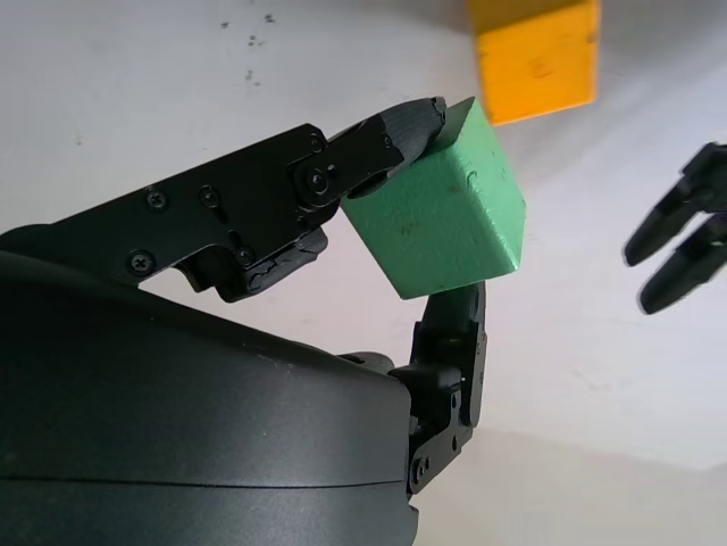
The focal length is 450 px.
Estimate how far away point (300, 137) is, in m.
0.094
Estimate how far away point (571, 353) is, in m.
0.520
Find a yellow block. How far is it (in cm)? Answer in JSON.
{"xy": [537, 59], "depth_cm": 19.0}
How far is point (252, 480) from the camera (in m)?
0.063
